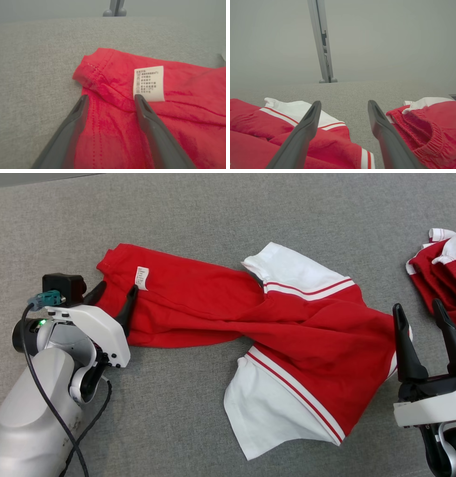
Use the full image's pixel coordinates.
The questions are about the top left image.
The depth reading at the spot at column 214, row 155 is 82 millimeters.
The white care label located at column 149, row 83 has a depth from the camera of 106 millimeters.
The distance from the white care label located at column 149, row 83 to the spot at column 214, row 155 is 76 millimeters.
